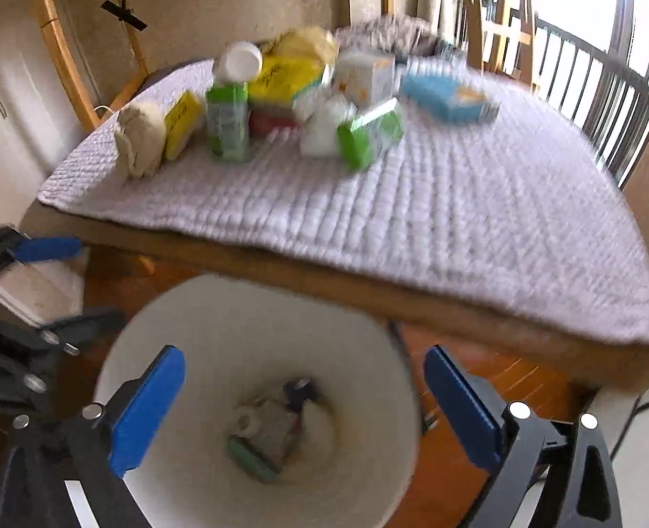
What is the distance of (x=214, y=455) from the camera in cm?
31.8

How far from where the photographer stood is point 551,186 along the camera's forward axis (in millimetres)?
197

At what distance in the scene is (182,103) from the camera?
223 millimetres

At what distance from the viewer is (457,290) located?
146 mm

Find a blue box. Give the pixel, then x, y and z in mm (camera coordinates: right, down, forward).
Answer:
(448,98), at (123, -161, 238)

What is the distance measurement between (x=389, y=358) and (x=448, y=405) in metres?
0.126

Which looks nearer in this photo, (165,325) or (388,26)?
(165,325)

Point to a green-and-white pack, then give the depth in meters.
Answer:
(369, 136), 0.191 meters

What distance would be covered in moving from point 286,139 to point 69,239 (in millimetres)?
192

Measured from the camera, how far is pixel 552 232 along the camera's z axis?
0.167 metres

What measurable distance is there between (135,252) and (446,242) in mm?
207

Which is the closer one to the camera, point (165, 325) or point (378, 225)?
point (378, 225)

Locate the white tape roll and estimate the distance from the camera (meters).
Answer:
(247, 418), 0.388 meters

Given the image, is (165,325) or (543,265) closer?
(543,265)

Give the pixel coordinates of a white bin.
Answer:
(207, 516)

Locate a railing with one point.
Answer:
[608,105]

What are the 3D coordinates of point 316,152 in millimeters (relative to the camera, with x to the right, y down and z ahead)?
(-5, -82, 206)

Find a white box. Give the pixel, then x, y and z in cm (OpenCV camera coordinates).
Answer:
(364, 77), at (3.3, -14.6, 19.7)

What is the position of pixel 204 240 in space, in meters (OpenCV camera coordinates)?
(-0.077, -0.016, 0.179)

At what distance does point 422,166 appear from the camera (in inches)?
8.11

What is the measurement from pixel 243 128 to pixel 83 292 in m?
1.487

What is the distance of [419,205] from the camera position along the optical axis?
0.594 ft

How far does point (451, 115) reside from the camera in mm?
243
